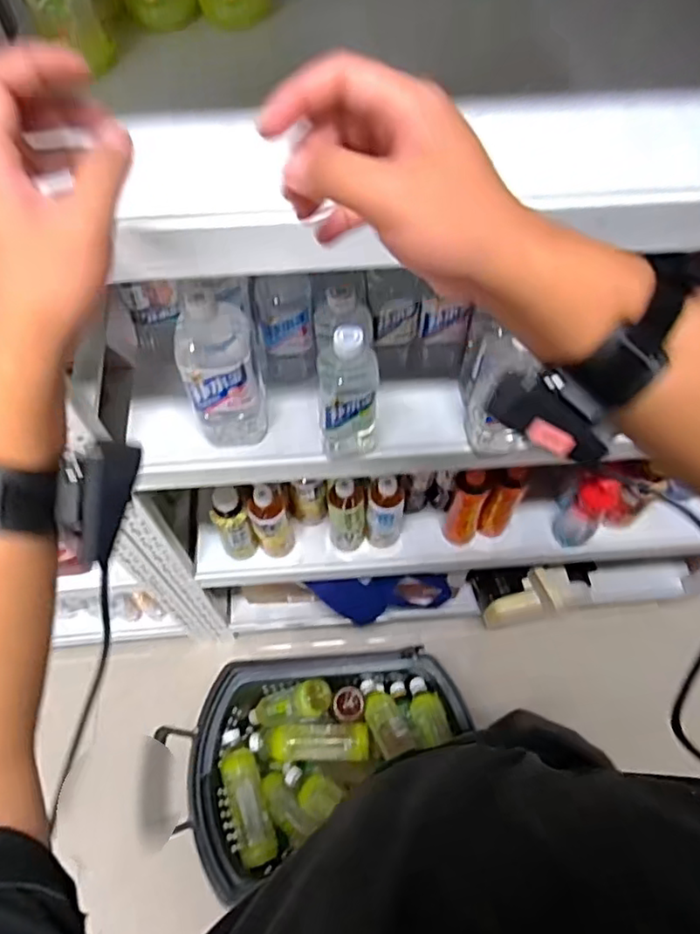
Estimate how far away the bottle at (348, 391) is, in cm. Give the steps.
Edge pixels: (346, 324), (351, 455)
Real size ≈ 14.8 cm
Size in the image = √((351 − 346)² + (455 − 324)²) = 131 px
Focal length ≈ 610 px
Distance from the camera = focal length × real size / size in the image = 610 × 14.8 / 131 = 68.9 cm
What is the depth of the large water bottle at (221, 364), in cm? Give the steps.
Edge pixels: (201, 283), (234, 447)
Real size ≈ 19.1 cm
Size in the image = √((234 − 201)² + (447 − 283)²) = 167 px
Distance from the camera = focal length × real size / size in the image = 610 × 19.1 / 167 = 69.8 cm
